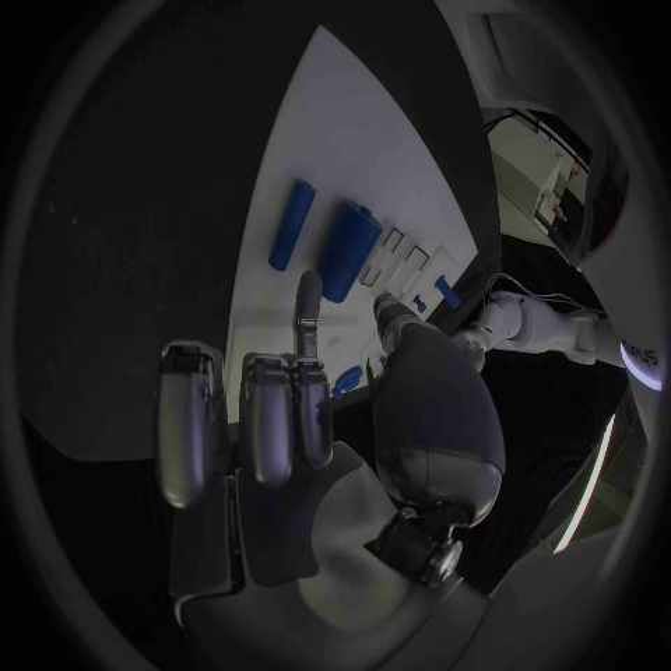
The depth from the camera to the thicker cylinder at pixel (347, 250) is 12.7 centimeters.
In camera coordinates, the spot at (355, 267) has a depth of 13.5 centimeters.
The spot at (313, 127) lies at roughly 8.4 centimeters from the camera.
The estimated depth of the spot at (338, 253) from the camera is 13.0 centimeters.
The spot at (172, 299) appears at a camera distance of 11.1 centimeters.
